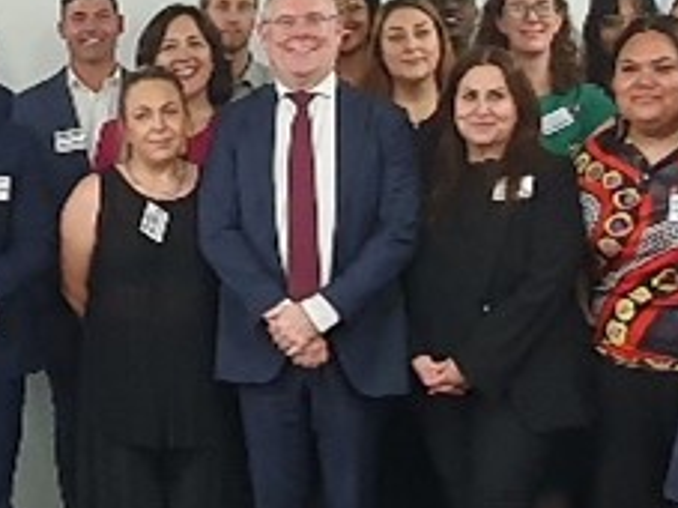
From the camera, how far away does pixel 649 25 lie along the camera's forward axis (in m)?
4.00

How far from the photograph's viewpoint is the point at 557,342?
4.06 meters

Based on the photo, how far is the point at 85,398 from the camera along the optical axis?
4.25 m

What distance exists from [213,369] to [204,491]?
0.29 metres

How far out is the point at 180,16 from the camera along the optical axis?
15.8ft

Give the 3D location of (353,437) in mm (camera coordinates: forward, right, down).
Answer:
(4183, 25, 391)

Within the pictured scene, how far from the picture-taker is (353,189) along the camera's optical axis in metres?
4.11

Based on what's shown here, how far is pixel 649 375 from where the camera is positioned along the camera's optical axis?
4036 millimetres

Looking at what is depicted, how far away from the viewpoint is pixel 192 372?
4161 millimetres

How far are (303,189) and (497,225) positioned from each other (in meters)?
0.40

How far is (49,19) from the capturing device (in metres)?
6.35

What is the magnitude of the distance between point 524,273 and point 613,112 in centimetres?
75

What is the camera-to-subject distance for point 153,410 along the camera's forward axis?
13.7 feet

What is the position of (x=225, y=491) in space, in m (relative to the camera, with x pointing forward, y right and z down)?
(4.28, -0.25, 0.52)

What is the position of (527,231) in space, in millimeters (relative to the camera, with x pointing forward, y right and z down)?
(4062, 364, -44)

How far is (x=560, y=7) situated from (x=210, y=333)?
4.45 feet

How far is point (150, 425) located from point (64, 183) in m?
0.66

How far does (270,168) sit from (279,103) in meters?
0.15
